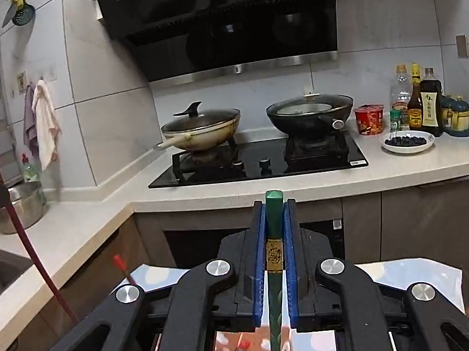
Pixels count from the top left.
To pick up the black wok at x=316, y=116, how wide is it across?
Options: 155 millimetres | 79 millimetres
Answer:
155 millimetres
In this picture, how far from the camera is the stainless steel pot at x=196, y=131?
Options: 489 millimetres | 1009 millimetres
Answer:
1009 millimetres
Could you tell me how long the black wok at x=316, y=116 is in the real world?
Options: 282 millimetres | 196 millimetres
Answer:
282 millimetres
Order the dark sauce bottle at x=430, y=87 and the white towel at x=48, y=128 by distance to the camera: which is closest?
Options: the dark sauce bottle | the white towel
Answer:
the white towel
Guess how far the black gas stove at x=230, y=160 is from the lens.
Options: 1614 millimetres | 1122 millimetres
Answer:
1122 millimetres
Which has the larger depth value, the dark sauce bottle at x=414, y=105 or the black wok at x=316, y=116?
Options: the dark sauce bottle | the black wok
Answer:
the dark sauce bottle
